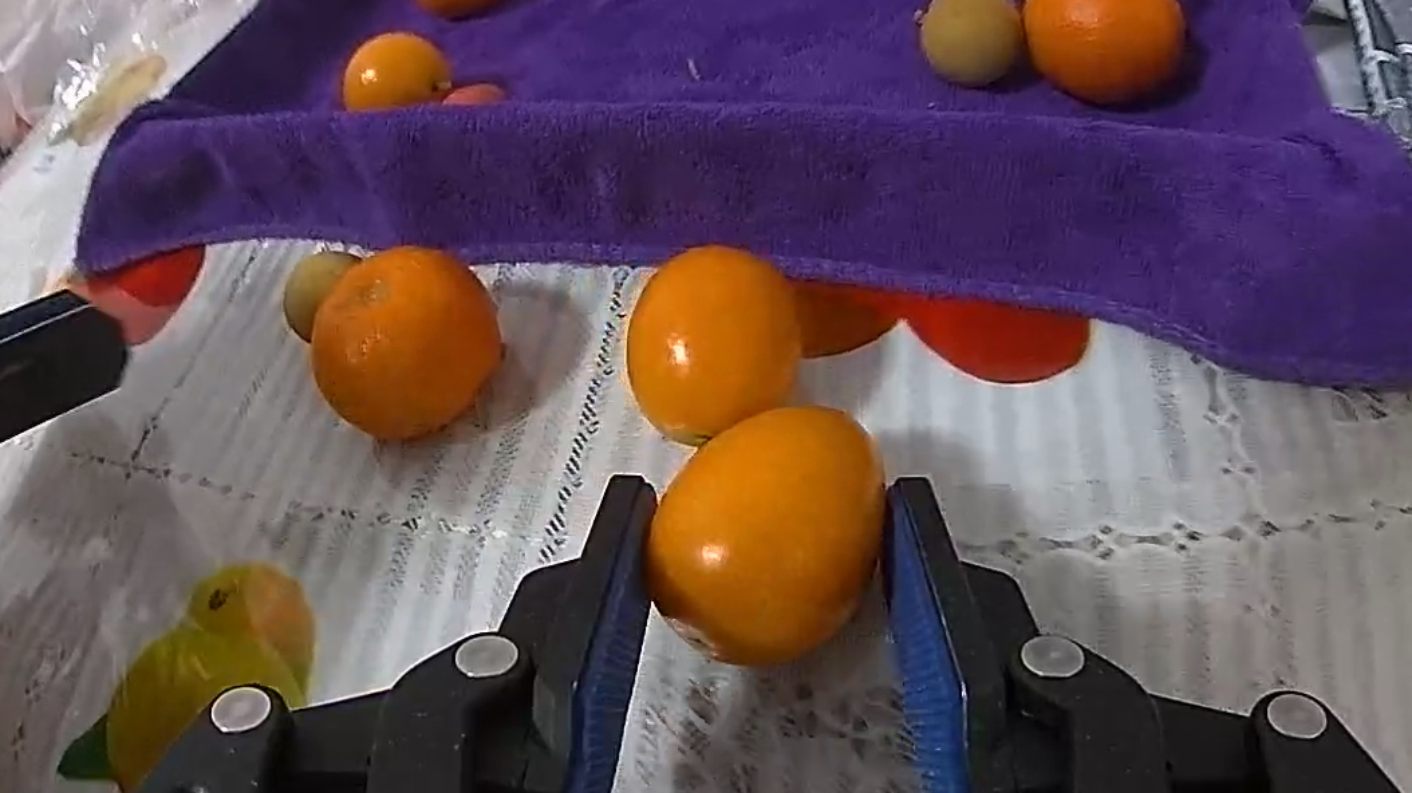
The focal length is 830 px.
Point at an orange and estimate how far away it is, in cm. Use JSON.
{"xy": [764, 536], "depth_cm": 9.9}
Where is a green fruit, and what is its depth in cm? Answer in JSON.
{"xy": [971, 22], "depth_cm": 19.0}
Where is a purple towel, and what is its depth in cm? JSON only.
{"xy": [703, 58], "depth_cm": 22.8}
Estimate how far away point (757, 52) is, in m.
0.227
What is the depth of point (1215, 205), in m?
0.130
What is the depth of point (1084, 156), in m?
0.137
